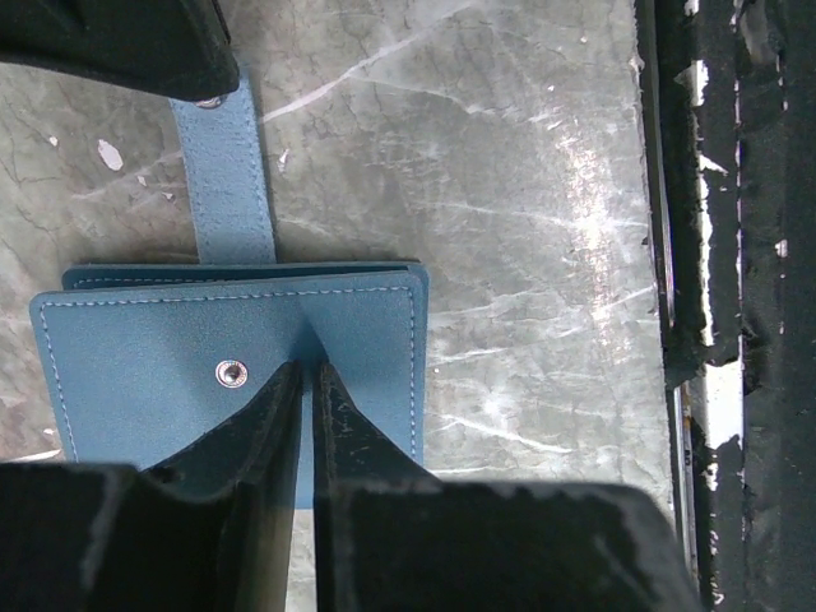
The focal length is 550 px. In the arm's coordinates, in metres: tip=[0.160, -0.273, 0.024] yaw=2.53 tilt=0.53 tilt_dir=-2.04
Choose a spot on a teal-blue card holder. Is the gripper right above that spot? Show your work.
Teal-blue card holder: at (174, 349)
Going straight down, the gripper lands at: (314, 348)
Error right in the picture ≈ -0.036 m
Error up in the picture ≈ 0.006 m
Picture right, in the arm's axes = (cos(yaw), sin(yaw)) = (cos(2.53), sin(2.53)) = (-0.819, 0.574)
Picture up, in the arm's axes = (-sin(yaw), cos(yaw)) = (-0.574, -0.819)
Move = error right × picture right + error up × picture up = -0.036 × (-0.819, 0.574) + 0.006 × (-0.574, -0.819) = (0.026, -0.026) m
Target = tip + move = (0.160, -0.273) + (0.026, -0.026) = (0.186, -0.299) m
Distance to move = √(0.026² + (-0.026)²) = 0.037 m
Lined up (within 0.02 m)? 0.037 ≥ 0.02, so no
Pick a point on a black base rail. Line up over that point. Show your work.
Black base rail: at (773, 306)
Going straight down, the gripper lands at: (314, 348)
Error right in the picture ≈ 0.127 m
Error up in the picture ≈ 0.018 m
Picture right, in the arm's axes = (cos(yaw), sin(yaw)) = (cos(2.53), sin(2.53)) = (-0.819, 0.574)
Picture up, in the arm's axes = (-sin(yaw), cos(yaw)) = (-0.574, -0.819)
Move = error right × picture right + error up × picture up = 0.127 × (-0.819, 0.574) + 0.018 × (-0.574, -0.819) = (-0.114, 0.058) m
Target = tip + move = (0.160, -0.273) + (-0.114, 0.058) = (0.046, -0.215) m
Distance to move = √((-0.114)² + 0.058²) = 0.128 m
Lined up before the move (within 0.02 m)? 0.128 ≥ 0.02, so no
